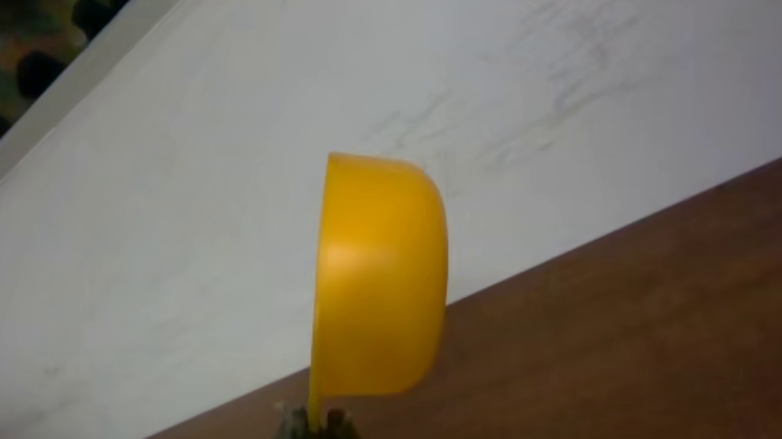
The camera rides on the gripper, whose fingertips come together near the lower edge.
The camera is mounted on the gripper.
- Report the depth value at the scoop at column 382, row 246.
- Approx. 3.7 inches
- To center the scoop on the gripper's axis, what sideways and vertical motion is required?
- 0.5 inches right / 1.3 inches up
